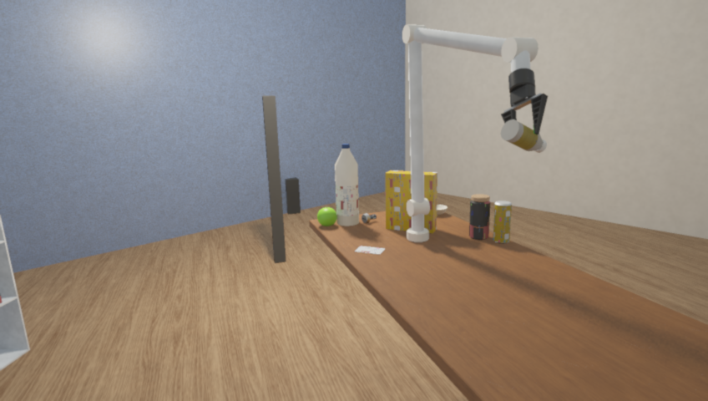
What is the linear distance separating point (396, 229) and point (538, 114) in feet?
2.495

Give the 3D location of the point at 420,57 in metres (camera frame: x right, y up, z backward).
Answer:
(0.209, 0.450, -1.323)

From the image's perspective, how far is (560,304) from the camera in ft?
3.162

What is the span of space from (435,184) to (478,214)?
18.6 cm

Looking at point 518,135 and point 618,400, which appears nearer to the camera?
point 618,400

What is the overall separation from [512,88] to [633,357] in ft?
1.919

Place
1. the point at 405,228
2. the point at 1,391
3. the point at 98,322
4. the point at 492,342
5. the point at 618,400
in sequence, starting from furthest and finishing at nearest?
the point at 98,322 → the point at 1,391 → the point at 405,228 → the point at 492,342 → the point at 618,400

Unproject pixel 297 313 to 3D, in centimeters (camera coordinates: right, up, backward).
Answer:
(-33.0, -66.3, -246.7)

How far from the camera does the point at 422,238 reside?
1408 millimetres

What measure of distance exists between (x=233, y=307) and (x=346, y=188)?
4.561 feet

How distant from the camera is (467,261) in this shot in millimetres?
1240

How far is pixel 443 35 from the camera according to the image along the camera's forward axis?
1181 millimetres

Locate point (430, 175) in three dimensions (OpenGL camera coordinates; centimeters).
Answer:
(26.6, 8.6, -146.4)

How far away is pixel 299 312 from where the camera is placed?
2.476 m

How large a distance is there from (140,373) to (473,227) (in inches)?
64.93

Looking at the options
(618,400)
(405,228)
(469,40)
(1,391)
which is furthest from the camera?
(1,391)

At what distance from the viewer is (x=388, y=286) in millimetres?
1080

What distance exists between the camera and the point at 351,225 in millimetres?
1632

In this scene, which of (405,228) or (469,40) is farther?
(405,228)

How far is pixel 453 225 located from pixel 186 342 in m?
1.525

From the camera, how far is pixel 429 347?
32.24 inches

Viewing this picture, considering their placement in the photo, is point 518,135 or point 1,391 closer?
point 518,135

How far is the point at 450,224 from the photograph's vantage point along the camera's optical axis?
63.60 inches
